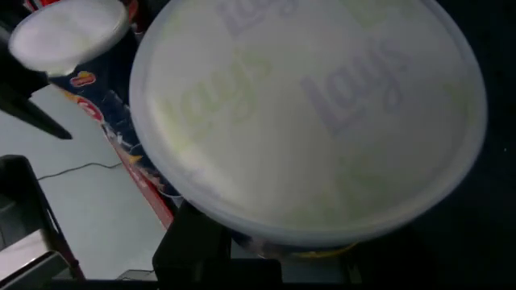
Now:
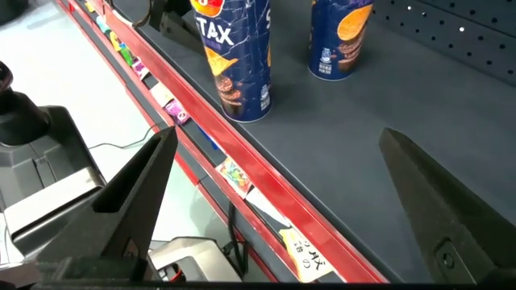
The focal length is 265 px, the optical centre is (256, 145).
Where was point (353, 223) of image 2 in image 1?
out of view
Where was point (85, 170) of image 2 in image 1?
[38, 233]
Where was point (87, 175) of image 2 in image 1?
[38, 239]
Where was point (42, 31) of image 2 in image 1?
hidden
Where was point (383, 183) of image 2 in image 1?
out of view
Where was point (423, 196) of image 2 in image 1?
on the gripper
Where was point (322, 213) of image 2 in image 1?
out of view
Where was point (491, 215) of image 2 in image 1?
on the gripper
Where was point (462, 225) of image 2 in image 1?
on the gripper
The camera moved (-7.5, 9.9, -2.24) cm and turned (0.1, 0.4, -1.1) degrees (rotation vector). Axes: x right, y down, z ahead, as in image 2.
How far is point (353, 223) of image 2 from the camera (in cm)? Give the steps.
In image 1: out of view, so can't triangulate
Depth by eye ≈ 25.0 cm
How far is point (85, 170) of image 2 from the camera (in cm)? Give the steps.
In image 1: (38, 233)
Lens distortion: small
With the camera's turn undone = (38, 233) rotated by (-0.1, -0.4, 1.1) degrees = (33, 230)
Parallax in y = 230 − 170 = 60 px
Pixels from centre = 230 − 145 = 85 px
Depth = (focal length × move down − pixels from centre × move ahead) ÷ parallax = (265 × 9.9 − 85 × (-2.24)) ÷ 60 = (2623.5 − (-190.4)) ÷ 60 = 2813.9 ÷ 60 = 46.9 cm
